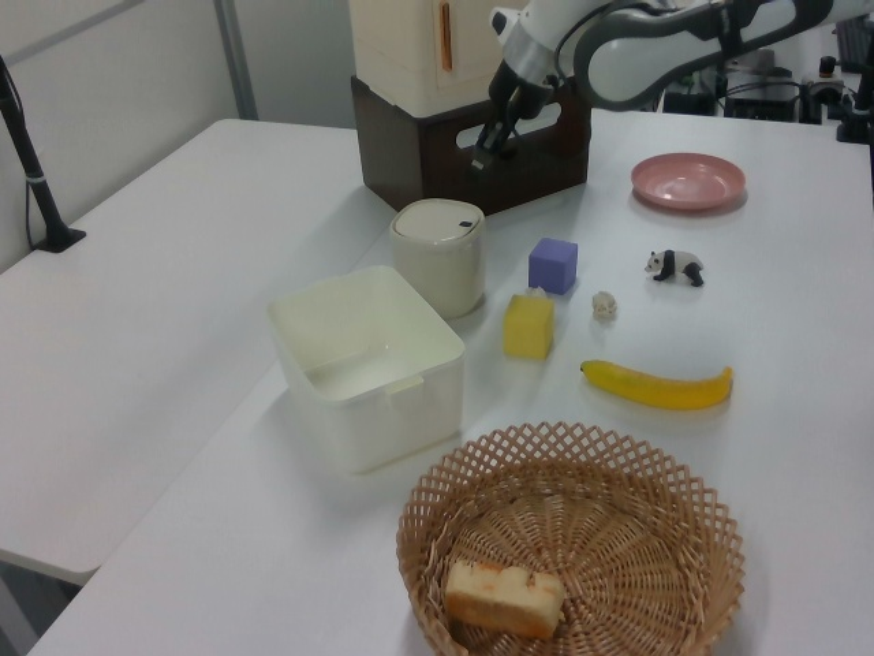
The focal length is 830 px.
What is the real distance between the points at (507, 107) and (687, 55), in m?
0.253
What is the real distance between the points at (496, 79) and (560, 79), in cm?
8.2
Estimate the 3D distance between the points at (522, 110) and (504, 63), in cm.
6.1
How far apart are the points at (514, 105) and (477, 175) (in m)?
0.133
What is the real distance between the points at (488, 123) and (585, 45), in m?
0.221
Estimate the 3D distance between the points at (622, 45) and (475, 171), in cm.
32.3
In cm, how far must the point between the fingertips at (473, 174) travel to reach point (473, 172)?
1.6
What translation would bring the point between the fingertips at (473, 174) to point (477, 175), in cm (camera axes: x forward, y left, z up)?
-1.8, -0.5, -0.5
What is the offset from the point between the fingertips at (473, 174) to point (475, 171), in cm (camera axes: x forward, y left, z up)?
-2.1, -0.3, 0.0
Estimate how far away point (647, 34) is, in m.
0.857
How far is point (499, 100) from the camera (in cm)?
104.7
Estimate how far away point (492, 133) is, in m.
1.064
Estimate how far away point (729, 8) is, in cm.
82.6
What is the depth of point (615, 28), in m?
0.868
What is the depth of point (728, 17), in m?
0.829
